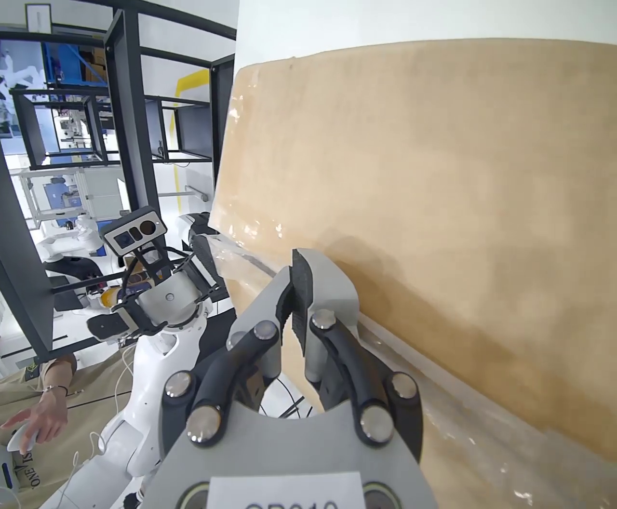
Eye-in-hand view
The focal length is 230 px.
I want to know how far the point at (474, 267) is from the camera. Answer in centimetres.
approx. 8.1 cm
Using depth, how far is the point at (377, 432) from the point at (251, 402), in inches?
approx. 1.7 in
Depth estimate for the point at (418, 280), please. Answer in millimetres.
approx. 96 mm
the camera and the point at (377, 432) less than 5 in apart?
yes
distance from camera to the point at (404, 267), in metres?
approx. 0.100 m
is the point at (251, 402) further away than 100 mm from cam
no
